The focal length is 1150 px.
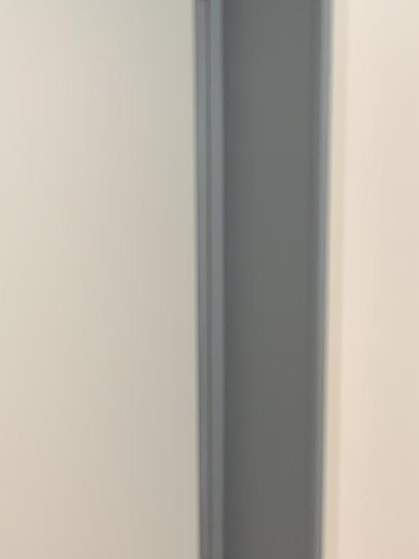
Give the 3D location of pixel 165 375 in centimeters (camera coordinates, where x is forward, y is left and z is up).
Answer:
(307, 11, -25)

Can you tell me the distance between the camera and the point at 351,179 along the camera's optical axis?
286cm

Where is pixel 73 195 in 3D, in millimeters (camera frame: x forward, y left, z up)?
(2816, 324, 201)

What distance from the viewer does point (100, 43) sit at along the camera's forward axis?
2.81 metres

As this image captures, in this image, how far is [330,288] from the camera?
284 centimetres

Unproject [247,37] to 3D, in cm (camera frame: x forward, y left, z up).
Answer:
(289, -10, 60)

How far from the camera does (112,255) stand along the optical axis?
2.91 m

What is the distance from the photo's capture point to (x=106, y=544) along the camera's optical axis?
3021mm

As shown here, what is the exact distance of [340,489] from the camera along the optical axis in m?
2.98

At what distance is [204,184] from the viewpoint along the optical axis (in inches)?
119

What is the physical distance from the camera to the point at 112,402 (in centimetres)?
297

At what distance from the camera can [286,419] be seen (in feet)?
9.73
